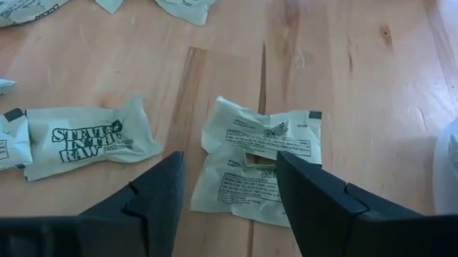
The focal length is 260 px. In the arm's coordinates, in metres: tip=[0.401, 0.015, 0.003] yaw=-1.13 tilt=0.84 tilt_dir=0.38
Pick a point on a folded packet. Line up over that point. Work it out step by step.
Folded packet: pixel (257, 189)
Going straight down, the gripper lands at: (236, 165)
Offset right in the picture ≈ 0.009 m
Offset up in the picture ≈ -0.009 m
Picture right, in the arm's axes = (cos(yaw), sin(yaw)) = (cos(-1.13), sin(-1.13)) = (0.427, -0.904)
Picture up, in the arm's axes = (-sin(yaw), cos(yaw)) = (0.904, 0.427)
Move = offset right × picture right + offset up × picture up = 0.009 × (0.427, -0.904) + (-0.009) × (0.904, 0.427) = (-0.004, -0.012) m
Goal = tip + move = (0.401, 0.015) + (-0.004, -0.012) = (0.397, 0.003) m
Length of the move = √((-0.004)² + (-0.012)²) = 0.013 m
Lined up already (within 0.02 m)? 0.013 < 0.02, so yes
